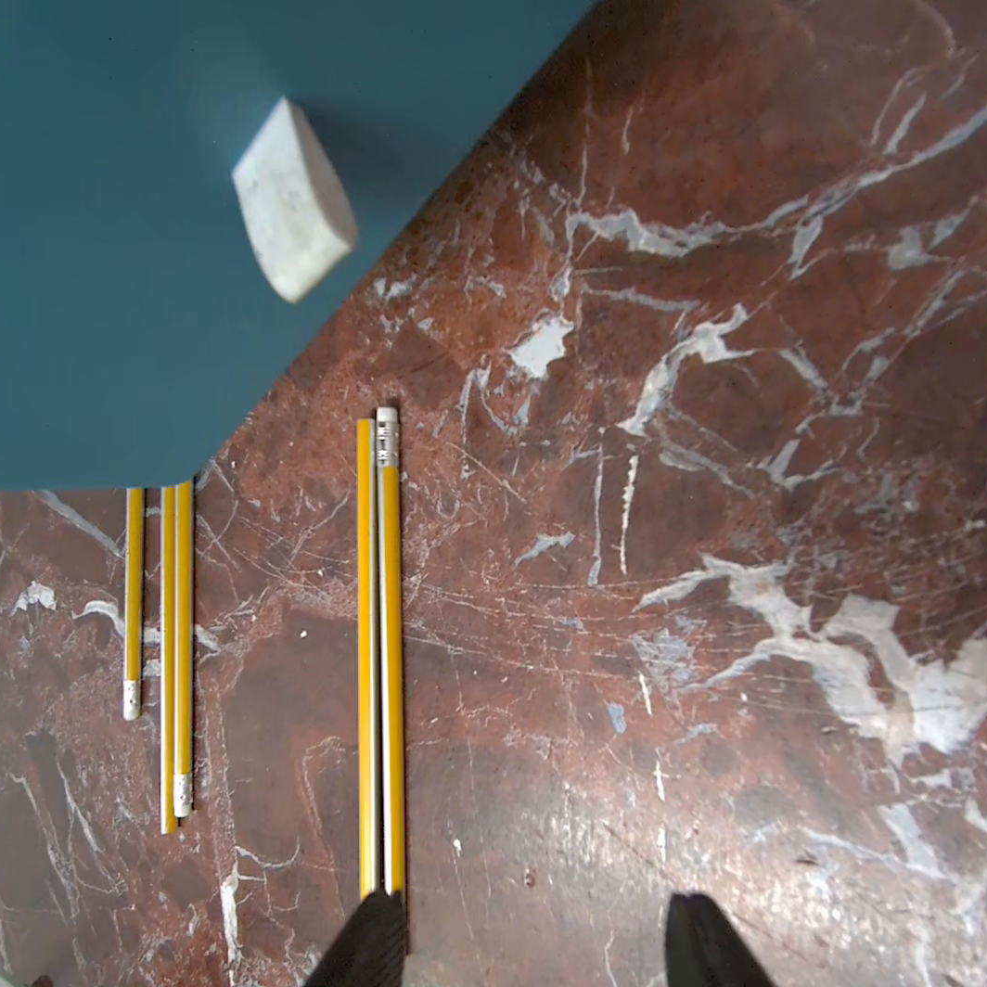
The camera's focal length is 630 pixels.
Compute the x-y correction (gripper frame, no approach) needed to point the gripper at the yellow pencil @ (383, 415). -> left: 5.4 cm, up: 3.2 cm
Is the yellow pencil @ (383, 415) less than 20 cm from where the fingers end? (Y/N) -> Y
